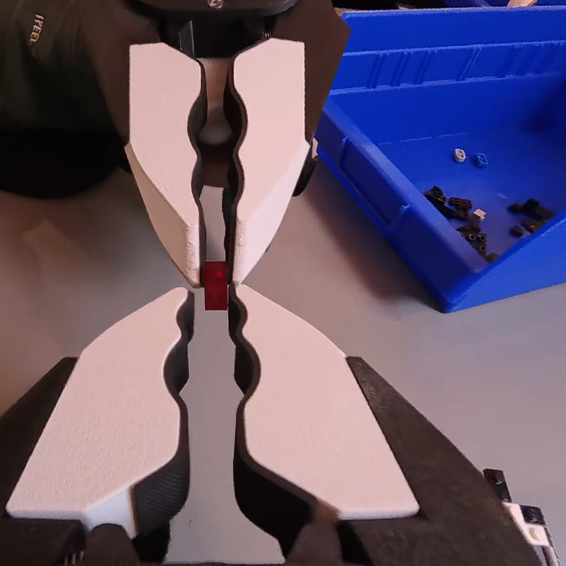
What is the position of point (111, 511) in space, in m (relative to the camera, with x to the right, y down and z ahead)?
(-0.028, 0.037, 0.057)

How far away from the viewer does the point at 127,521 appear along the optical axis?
0.061 metres

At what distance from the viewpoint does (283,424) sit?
0.077 meters

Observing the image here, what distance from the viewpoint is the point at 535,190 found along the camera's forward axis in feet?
1.332

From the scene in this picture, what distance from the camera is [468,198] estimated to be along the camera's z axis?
377 mm

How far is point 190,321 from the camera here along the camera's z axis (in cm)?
11.5

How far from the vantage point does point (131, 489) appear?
0.060m

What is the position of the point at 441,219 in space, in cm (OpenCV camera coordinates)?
(8.8, -3.4, 26.3)

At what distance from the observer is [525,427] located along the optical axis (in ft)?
0.794

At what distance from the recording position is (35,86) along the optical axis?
26.1 centimetres

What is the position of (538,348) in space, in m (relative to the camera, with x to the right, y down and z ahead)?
(0.155, 0.044, 0.284)

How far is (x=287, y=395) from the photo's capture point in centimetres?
8.5
